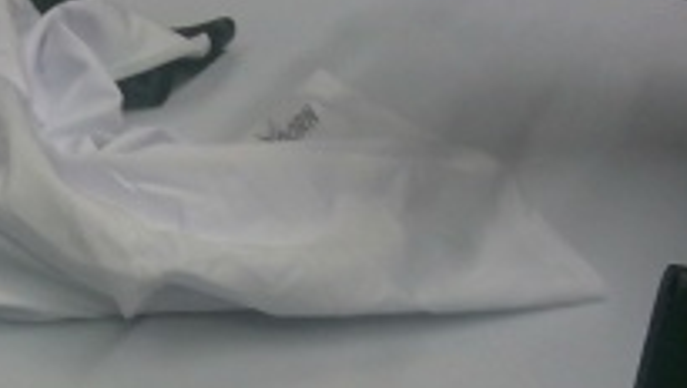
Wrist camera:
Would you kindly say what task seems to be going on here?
The robot seems to be handling a piece of thin, soft material on a pale surface, but the exact goal isn't clear.

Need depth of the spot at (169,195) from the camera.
About 26.4 centimeters.

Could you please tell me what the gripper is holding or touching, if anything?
The dark finger at the upper left seems to be touching some white, fabric-like material, though it isn't clear whether it is gripping it.

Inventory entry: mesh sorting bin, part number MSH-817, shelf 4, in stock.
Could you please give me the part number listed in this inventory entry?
MSH-817

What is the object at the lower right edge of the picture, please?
It is a dark, straight-edged object only partly in view, possibly one of the gripper's fingers.

